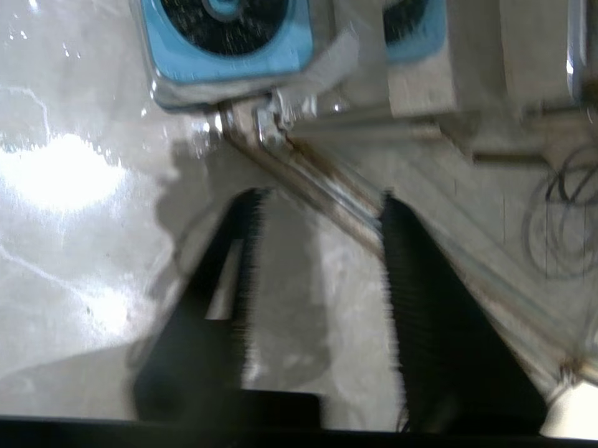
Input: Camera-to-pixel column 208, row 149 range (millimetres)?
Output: Around 403 millimeters.
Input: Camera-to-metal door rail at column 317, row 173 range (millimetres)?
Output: Around 413 millimeters.
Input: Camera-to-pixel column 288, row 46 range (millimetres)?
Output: Around 241 millimeters.
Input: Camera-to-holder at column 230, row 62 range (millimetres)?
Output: Around 228 millimeters.
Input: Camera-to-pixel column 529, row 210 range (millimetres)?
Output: Around 548 millimeters.
